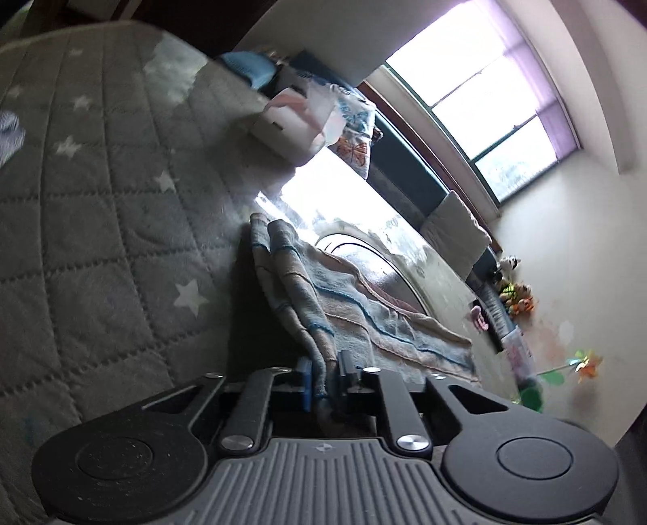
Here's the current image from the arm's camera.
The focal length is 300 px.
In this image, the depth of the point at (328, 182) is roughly 17 inches.
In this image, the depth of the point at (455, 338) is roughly 17 inches.
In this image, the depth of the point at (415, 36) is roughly 53 inches.
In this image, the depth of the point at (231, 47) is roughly 56 inches.
